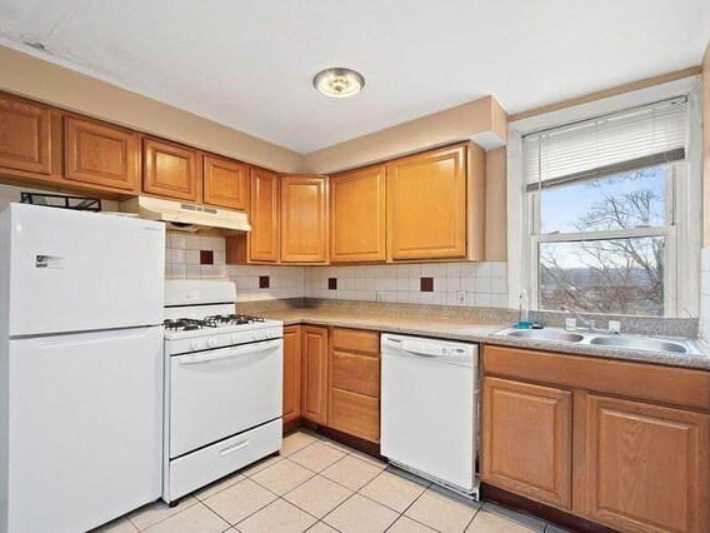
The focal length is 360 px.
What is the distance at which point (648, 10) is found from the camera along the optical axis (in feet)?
4.84

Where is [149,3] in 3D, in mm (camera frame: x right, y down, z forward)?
(-841, -1076, 1460)

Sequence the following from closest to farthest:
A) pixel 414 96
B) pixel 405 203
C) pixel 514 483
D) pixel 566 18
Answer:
pixel 566 18 < pixel 514 483 < pixel 414 96 < pixel 405 203

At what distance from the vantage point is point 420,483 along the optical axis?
2098 millimetres

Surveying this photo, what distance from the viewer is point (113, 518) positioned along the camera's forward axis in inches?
67.3

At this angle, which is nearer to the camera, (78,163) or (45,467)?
(45,467)

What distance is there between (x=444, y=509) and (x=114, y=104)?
2881 mm

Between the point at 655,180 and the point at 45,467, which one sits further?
the point at 655,180

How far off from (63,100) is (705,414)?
3276 mm

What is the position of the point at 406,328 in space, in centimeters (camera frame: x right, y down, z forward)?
(32, 38, 219)

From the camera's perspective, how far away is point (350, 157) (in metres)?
2.89

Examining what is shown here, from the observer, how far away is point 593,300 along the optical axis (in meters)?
2.20

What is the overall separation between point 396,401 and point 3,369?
1927 mm

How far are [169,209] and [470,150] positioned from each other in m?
1.98

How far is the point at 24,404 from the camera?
148cm

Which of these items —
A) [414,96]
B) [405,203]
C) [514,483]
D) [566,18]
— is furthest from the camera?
[405,203]

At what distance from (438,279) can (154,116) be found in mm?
2244

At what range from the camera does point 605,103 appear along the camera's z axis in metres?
2.10

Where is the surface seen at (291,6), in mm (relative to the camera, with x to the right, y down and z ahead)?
(-262, -1078, 1479)

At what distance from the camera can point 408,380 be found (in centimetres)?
216

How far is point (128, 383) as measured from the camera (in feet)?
5.81

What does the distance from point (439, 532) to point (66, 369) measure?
1.87m

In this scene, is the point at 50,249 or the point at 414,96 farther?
the point at 414,96
